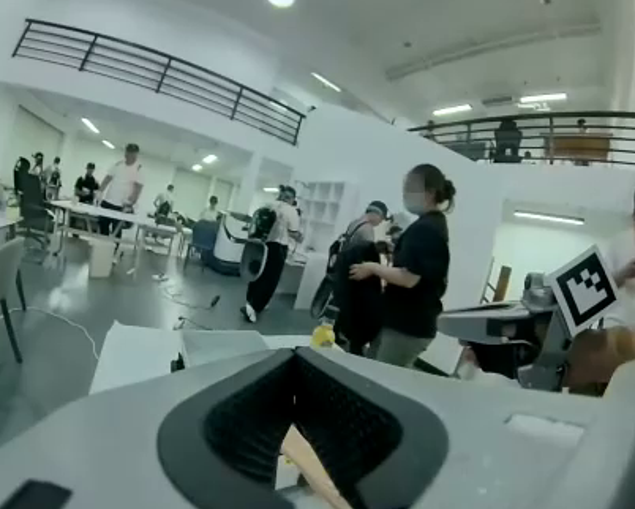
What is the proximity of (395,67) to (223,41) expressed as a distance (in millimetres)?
4490

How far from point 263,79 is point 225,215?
10.790 ft

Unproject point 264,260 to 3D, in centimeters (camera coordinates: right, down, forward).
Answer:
(-54.0, 6.2, 240.9)

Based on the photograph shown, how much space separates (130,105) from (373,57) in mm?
5845

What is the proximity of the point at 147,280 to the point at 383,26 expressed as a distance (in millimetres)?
6739

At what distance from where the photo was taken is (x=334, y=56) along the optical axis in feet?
16.224

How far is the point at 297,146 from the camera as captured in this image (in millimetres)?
4814

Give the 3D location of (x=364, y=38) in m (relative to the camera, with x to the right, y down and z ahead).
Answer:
(1.247, -5.144, 4.416)

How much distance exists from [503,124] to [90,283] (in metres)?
6.440

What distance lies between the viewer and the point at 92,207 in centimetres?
197.8

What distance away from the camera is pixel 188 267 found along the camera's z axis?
3.600 m

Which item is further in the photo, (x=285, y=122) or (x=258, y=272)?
(x=285, y=122)

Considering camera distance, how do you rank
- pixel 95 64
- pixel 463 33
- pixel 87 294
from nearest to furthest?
pixel 87 294, pixel 95 64, pixel 463 33

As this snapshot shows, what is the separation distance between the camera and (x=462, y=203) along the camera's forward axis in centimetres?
233.4

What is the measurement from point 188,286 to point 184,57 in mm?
4313

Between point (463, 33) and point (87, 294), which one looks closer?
point (87, 294)

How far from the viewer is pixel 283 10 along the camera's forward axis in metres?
3.615

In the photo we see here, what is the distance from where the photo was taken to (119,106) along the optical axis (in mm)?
2776

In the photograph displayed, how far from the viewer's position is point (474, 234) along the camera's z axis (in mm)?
2232

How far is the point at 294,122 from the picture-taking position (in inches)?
193.75

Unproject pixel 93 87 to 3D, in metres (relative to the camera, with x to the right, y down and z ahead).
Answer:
(-3.730, -2.727, 2.427)

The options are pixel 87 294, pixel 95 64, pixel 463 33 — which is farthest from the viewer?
pixel 463 33

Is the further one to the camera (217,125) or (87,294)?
(217,125)
